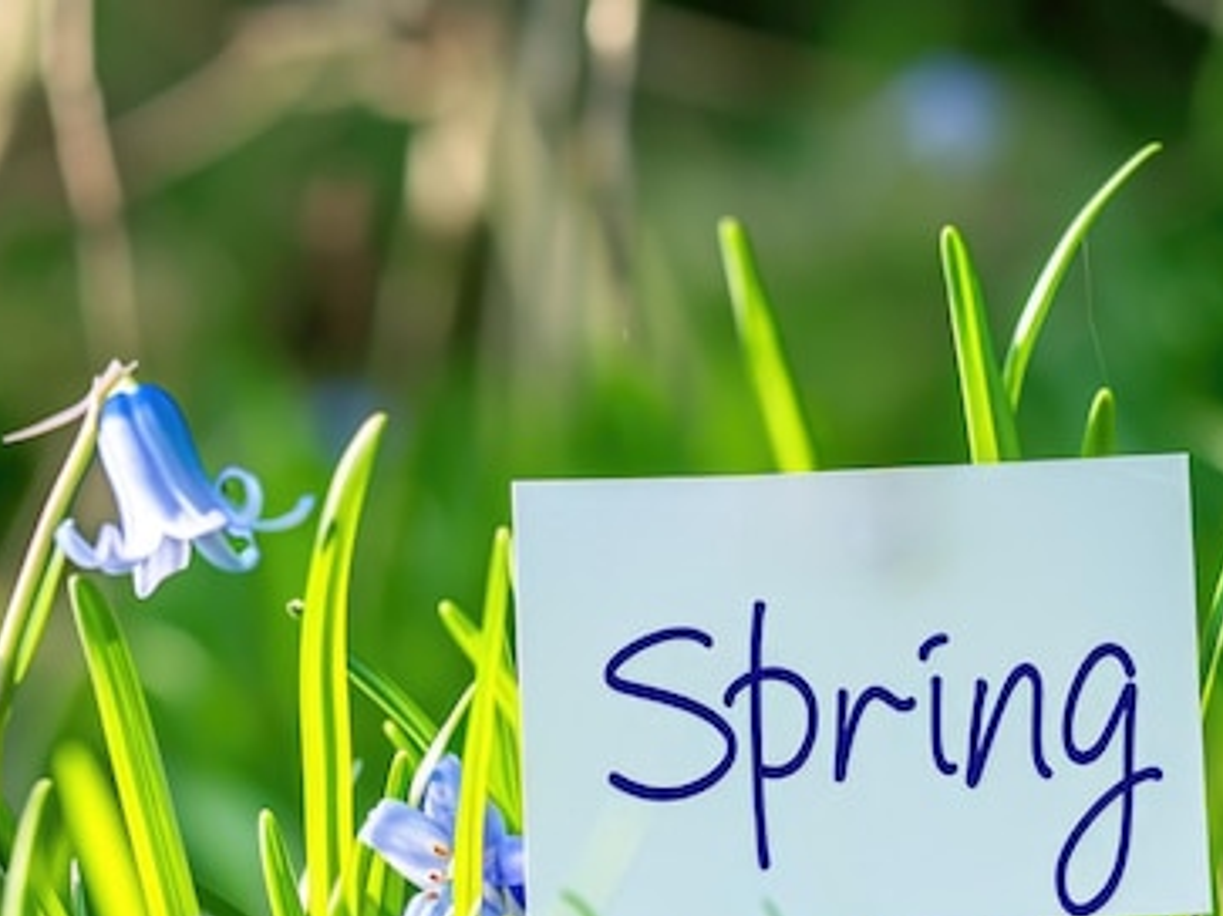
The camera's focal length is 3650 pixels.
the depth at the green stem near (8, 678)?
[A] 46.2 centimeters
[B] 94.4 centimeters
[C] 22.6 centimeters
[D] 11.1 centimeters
[A]

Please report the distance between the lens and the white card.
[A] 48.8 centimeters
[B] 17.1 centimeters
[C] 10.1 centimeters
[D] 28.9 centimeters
[A]

